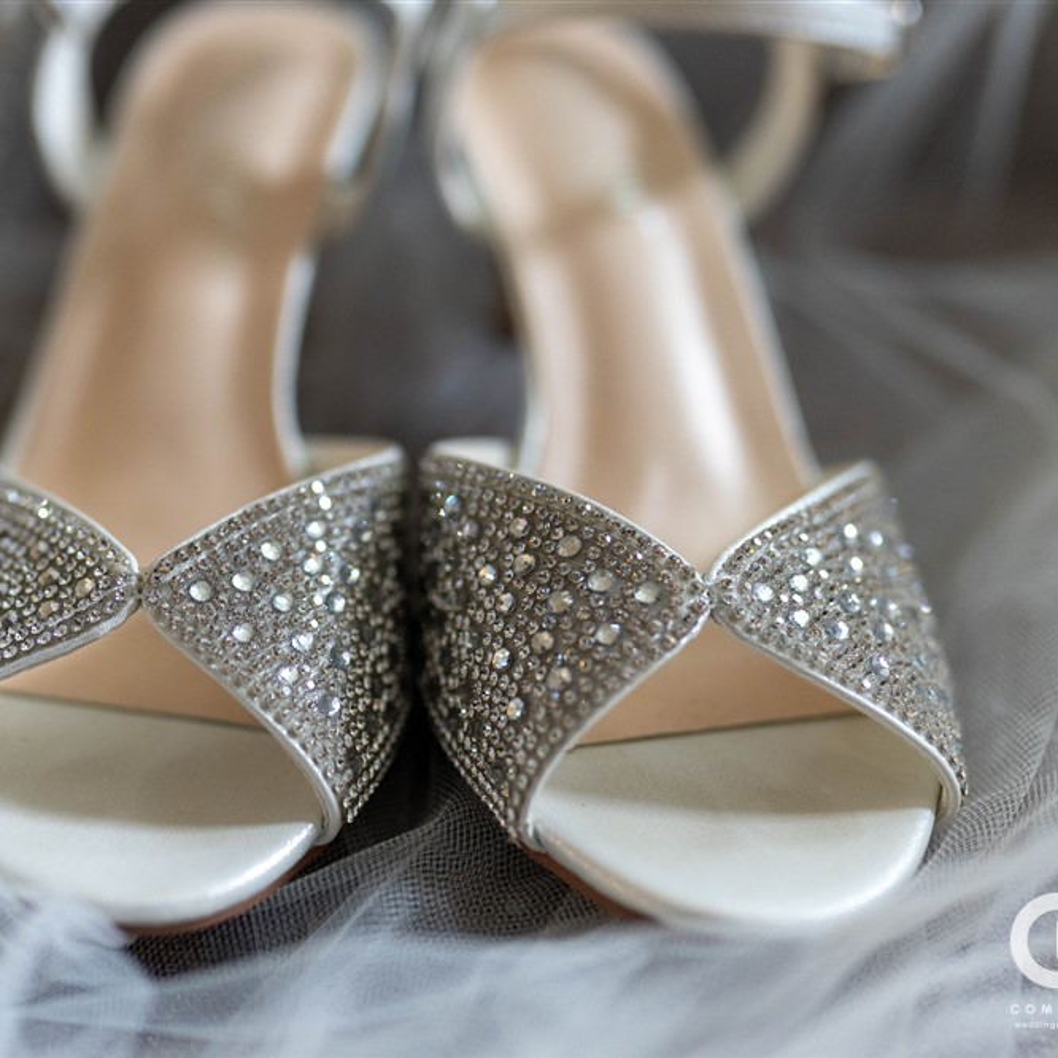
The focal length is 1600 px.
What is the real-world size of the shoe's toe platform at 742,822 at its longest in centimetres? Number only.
6.1
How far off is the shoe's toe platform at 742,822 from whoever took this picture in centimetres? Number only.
24.7
